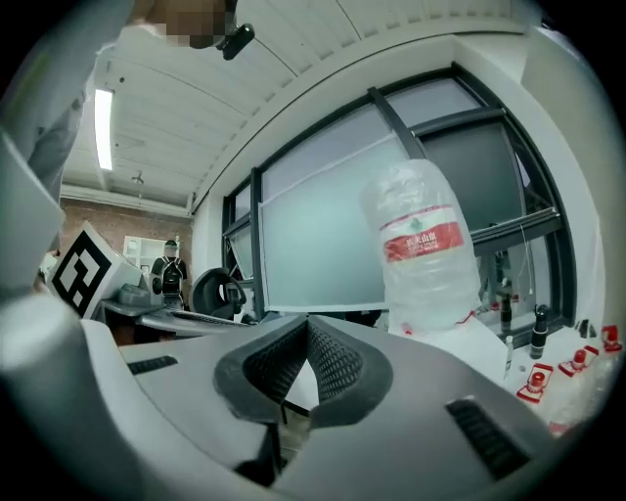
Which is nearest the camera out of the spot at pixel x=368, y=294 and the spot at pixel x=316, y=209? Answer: The spot at pixel x=368, y=294
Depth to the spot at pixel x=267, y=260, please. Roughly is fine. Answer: 161 cm
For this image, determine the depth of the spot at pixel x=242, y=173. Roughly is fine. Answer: 193 cm
